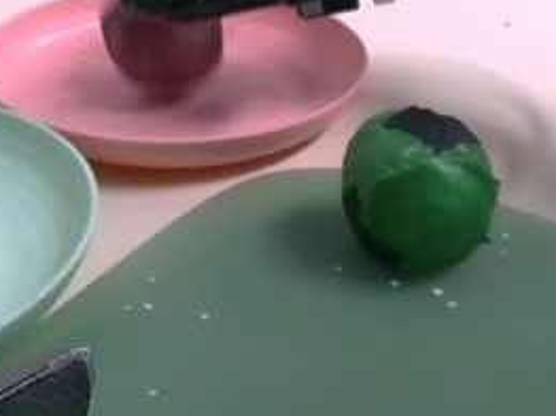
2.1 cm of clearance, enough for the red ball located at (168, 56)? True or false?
false
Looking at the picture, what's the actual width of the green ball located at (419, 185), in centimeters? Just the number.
5.2
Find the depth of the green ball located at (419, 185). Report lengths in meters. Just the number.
0.282
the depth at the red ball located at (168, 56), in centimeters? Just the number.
39.2
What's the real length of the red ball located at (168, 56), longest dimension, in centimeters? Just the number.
5.4
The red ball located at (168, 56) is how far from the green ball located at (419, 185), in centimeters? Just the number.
16.9
